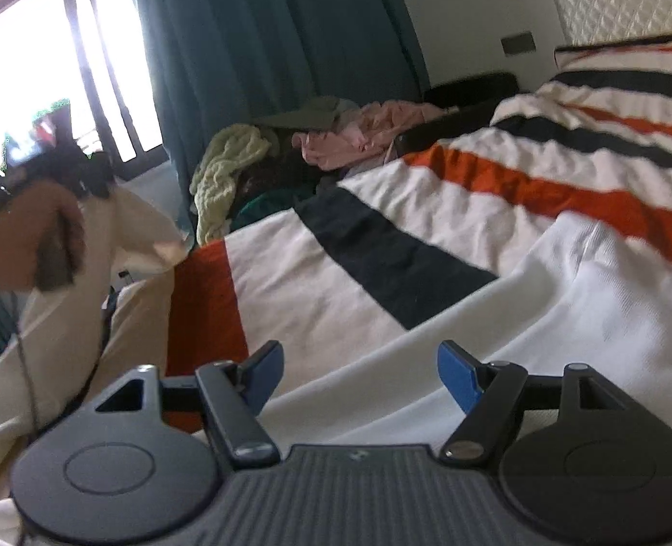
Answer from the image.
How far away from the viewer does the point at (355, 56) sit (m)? approx. 1.562 metres
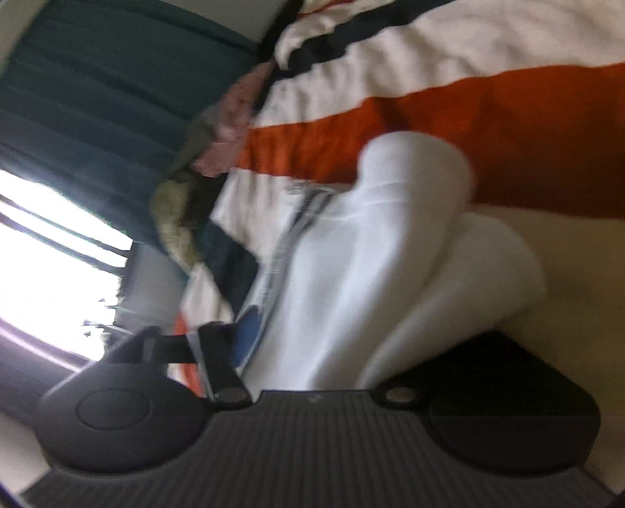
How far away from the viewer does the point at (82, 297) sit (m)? approx. 1.415 metres
